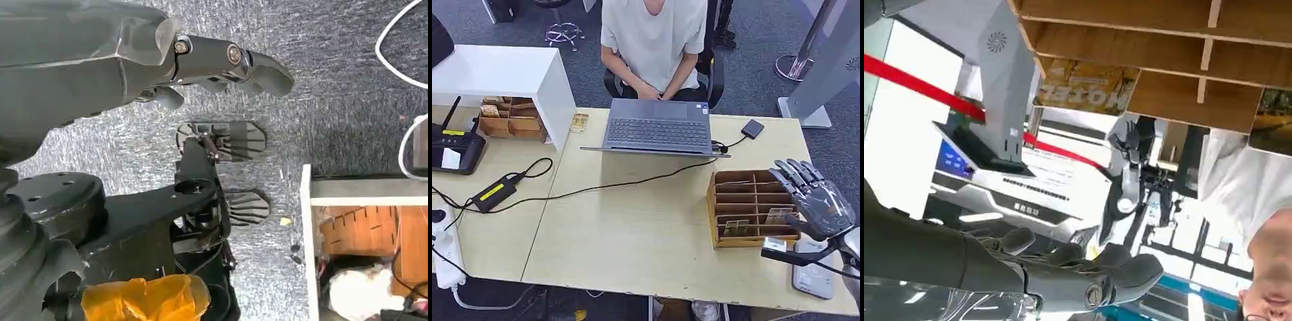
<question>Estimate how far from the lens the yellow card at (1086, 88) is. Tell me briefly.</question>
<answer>Depth: 18.3 cm.</answer>
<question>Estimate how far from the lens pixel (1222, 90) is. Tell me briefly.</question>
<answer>Depth: 19.3 cm.</answer>
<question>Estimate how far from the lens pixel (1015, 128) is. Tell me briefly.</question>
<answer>Depth: 144.2 cm.</answer>
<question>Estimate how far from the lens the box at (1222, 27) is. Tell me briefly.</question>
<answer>Depth: 14.6 cm.</answer>
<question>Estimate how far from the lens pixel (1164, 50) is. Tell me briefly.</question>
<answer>Depth: 17.8 cm.</answer>
